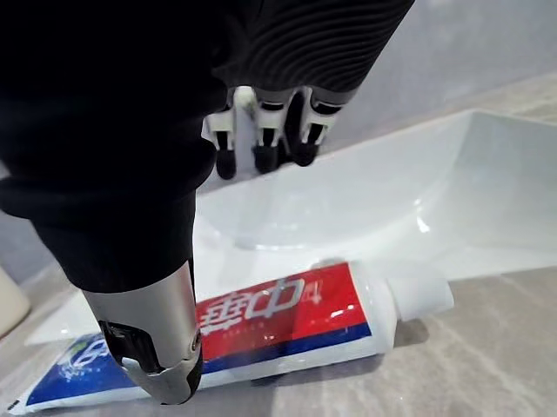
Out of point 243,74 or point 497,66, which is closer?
point 243,74

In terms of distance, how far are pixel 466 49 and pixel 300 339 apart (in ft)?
1.580

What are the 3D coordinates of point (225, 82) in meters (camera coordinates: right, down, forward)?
(-0.011, -0.032, 0.062)

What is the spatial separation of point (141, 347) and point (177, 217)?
0.036m

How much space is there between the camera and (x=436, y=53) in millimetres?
383

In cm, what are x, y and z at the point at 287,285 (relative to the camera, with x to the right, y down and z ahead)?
(0.9, 3.5, 13.4)

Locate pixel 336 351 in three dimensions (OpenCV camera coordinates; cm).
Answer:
(2.7, 5.5, 10.6)

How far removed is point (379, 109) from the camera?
0.426 m

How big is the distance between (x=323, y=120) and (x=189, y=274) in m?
0.098

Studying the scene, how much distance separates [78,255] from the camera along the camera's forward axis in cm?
5.3

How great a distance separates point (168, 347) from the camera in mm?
70

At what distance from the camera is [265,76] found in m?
0.070

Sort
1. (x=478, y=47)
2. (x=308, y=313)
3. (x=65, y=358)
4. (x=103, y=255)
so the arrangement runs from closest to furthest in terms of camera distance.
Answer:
(x=103, y=255) < (x=308, y=313) < (x=65, y=358) < (x=478, y=47)

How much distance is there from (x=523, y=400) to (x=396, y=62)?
0.447 m

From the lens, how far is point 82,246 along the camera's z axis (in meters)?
0.052

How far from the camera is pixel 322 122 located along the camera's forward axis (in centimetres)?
13.2

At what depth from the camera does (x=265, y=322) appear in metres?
0.120

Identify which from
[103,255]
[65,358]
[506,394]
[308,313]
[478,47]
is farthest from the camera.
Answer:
[478,47]

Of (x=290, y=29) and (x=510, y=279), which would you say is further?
(x=510, y=279)

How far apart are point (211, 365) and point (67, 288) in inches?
11.46

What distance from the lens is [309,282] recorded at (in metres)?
0.130

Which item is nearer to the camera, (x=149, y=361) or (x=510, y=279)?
(x=149, y=361)
